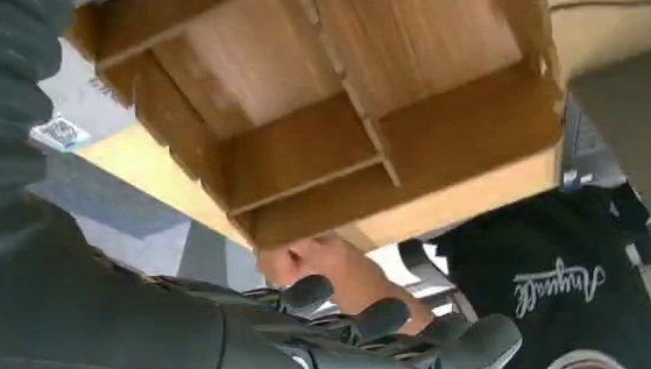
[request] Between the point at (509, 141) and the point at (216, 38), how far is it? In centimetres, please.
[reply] 17.1
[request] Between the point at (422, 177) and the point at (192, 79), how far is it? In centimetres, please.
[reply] 14.3
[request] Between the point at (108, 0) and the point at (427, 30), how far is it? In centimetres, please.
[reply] 16.2
